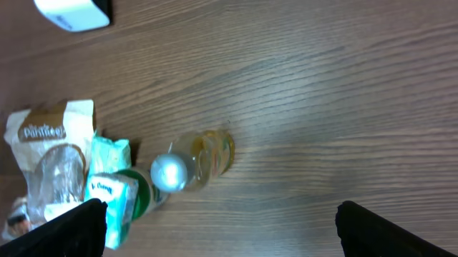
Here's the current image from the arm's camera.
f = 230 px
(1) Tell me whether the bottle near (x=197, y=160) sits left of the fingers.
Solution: Yes
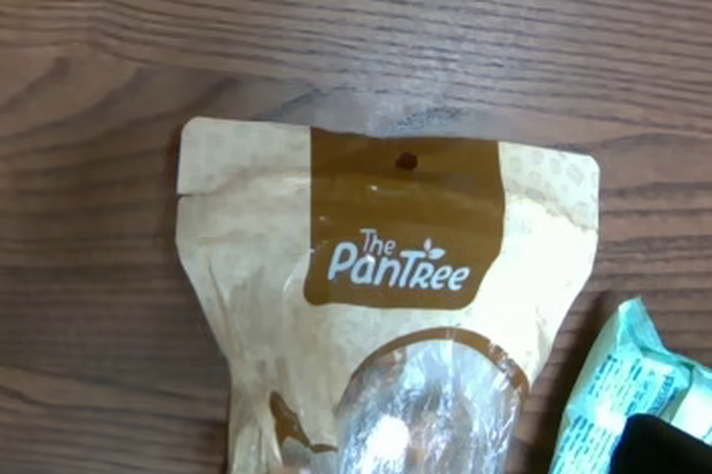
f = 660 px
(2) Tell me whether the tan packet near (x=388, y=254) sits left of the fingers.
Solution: No
